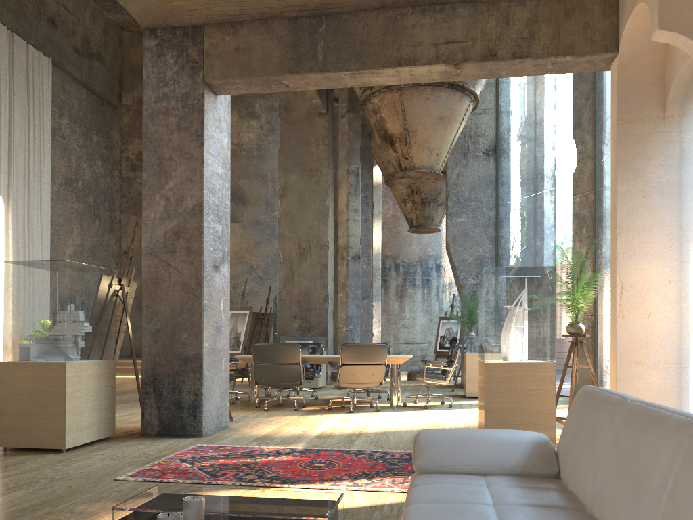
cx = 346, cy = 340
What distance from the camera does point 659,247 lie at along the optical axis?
498cm

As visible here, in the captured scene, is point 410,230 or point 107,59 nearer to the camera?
point 410,230

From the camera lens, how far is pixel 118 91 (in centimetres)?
2016

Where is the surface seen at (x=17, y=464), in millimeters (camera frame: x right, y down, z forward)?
(-2371, 897, 4291)

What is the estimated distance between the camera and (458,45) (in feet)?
17.0

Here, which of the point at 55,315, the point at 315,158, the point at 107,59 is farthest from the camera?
the point at 55,315

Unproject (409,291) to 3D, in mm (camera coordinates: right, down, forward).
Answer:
(1982, -1533, 18629)

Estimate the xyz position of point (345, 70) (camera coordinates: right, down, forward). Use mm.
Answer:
(-9, -2426, 5338)

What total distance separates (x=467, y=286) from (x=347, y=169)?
3.23 metres

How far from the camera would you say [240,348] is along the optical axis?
35.6 ft

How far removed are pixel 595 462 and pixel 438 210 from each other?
12887 mm

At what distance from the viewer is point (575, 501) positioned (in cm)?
198

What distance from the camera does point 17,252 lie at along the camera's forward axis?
15.1m

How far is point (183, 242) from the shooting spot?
5.57 m

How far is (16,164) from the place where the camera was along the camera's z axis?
49.6 feet

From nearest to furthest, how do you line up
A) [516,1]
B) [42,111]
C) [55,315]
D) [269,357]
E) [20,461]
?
[20,461], [516,1], [269,357], [42,111], [55,315]

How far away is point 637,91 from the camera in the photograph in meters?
5.01

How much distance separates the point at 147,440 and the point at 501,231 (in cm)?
2133

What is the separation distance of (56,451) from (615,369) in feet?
15.3

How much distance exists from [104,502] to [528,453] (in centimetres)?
230

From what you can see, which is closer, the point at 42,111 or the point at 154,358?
the point at 154,358

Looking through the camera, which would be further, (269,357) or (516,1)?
(269,357)

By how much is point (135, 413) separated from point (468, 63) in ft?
17.9
